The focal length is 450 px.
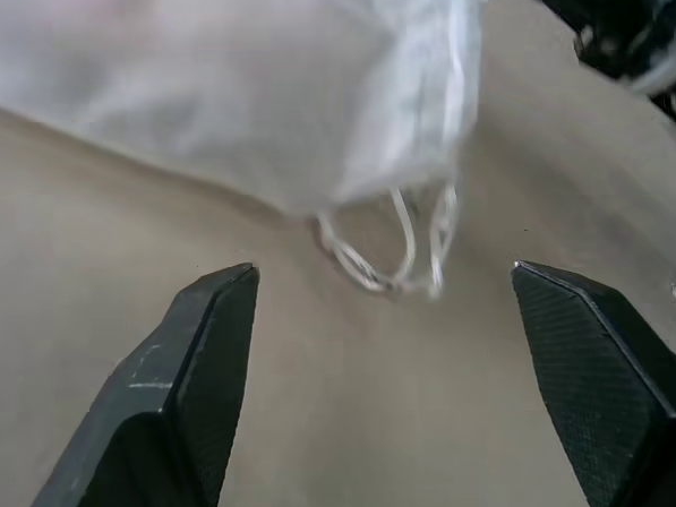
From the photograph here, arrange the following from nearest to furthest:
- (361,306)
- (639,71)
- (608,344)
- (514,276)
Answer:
(608,344) → (514,276) → (361,306) → (639,71)

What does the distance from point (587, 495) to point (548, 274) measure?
3.9cm

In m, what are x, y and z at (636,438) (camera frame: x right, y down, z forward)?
(0.041, 0.026, 0.060)

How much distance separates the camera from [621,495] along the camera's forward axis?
6.3 cm

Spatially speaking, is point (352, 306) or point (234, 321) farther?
point (352, 306)

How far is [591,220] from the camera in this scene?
0.278m

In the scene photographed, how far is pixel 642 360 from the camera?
6.3 cm

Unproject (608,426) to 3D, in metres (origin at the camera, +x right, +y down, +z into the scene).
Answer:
(0.041, 0.026, 0.066)

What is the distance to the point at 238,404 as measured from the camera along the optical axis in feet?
0.268

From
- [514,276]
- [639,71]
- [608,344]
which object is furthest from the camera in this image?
[639,71]

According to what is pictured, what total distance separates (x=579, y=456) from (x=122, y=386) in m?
0.073

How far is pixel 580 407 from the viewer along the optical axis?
7.3cm

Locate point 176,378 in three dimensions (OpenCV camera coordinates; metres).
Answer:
(-0.022, 0.017, 0.061)

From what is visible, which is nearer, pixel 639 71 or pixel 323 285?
pixel 323 285

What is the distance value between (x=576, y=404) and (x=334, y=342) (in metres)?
0.070

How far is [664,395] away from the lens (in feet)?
0.192

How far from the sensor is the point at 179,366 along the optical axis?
0.062m

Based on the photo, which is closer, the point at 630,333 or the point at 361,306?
the point at 630,333

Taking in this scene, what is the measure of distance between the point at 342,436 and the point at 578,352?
0.184ft

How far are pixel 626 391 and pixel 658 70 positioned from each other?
200 mm

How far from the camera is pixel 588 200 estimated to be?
0.291 meters

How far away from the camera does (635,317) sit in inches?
2.79
